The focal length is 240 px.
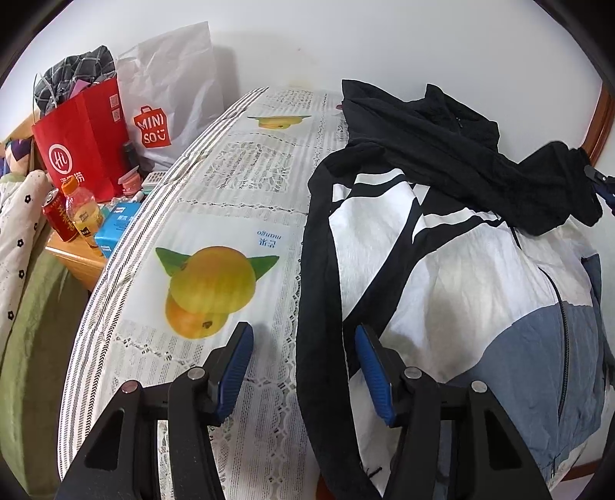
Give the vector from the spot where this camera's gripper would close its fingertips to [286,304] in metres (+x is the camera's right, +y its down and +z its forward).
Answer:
(-0.009, -0.013, 0.004)

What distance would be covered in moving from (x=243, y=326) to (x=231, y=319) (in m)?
0.018

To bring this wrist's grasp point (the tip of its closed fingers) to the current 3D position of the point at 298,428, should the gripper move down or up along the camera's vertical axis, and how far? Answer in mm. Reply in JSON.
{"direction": "down", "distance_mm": 45}

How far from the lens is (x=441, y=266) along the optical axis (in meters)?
0.148

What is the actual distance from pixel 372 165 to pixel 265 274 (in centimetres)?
14.3

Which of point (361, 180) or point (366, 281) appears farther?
point (361, 180)

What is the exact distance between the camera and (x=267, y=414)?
0.100 metres

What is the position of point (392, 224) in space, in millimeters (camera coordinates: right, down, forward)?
(61, -28, 151)

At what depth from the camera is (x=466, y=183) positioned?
215mm

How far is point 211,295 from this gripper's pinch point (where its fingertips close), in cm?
5.6

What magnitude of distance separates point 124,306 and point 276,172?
0.163 metres

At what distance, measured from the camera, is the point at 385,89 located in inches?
14.53

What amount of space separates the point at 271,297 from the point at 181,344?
58 mm

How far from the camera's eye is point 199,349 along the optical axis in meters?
0.114

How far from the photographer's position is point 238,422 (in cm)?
9.5

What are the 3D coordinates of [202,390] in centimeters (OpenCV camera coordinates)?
(-3.4, 4.3, 6.9)

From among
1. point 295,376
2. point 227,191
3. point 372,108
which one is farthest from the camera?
point 372,108

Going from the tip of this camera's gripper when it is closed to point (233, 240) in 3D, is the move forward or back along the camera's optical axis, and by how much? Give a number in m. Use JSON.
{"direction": "forward", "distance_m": 0.025}

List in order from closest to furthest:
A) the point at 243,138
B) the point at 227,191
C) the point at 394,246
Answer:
the point at 394,246 < the point at 227,191 < the point at 243,138

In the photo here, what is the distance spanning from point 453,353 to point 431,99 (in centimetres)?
47.6

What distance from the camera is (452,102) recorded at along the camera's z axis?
13.51 inches

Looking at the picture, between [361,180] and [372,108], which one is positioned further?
[372,108]

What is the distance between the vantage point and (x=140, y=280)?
13.0 cm

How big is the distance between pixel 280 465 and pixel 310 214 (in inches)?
5.92

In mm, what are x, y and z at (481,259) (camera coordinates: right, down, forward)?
(147, -5, 155)

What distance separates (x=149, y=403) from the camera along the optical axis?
0.061 metres
